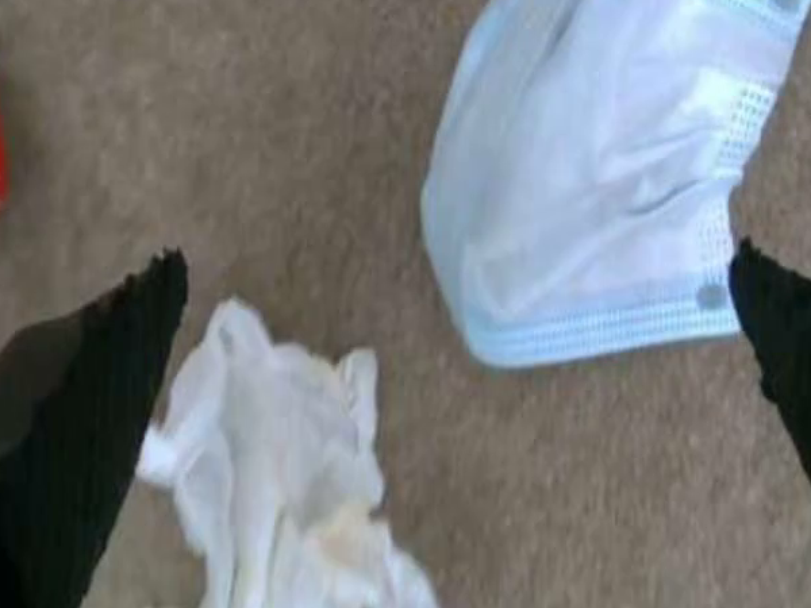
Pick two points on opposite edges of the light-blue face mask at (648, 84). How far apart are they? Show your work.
Actual span ≈ 7.9 cm
Opposite edges: (466, 41), (771, 114)
Apparent span = √((771 - 466)² + (114 - 41)²) = 314 px
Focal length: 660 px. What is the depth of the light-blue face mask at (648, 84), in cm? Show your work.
Depth = focal length × actual span / apparent span = 660 × 7.9 / 314 = 16.6 cm
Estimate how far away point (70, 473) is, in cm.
8.4
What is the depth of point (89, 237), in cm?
20.0
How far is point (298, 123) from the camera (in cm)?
19.3
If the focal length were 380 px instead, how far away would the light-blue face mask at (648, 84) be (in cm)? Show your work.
Depth = focal length × actual span / apparent span = 380 × 7.9 / 314 = 9.6 cm
